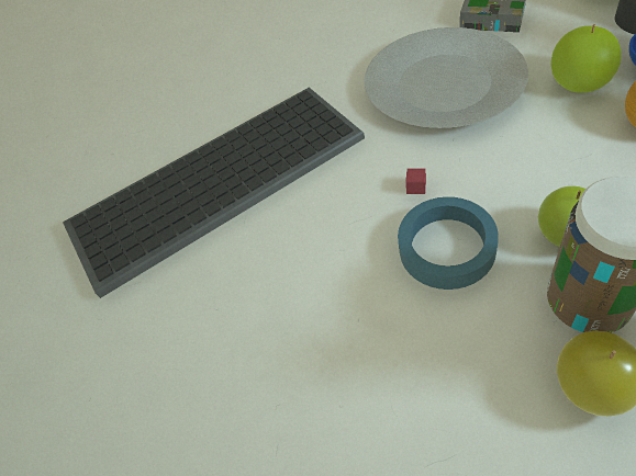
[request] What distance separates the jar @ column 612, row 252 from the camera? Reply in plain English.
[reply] About 34.1 centimetres.
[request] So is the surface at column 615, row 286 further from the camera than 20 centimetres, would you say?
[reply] yep
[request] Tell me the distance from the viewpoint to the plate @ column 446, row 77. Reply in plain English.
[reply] I'd say 68.0 centimetres.
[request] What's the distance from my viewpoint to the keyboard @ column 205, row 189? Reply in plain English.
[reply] Roughly 62.0 centimetres from the viewpoint.
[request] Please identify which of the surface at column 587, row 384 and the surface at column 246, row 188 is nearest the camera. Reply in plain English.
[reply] The surface at column 587, row 384 sits closer.
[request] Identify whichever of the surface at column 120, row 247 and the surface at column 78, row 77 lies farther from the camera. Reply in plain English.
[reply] The surface at column 78, row 77.
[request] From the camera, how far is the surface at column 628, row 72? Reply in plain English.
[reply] I'd estimate 62.2 centimetres.
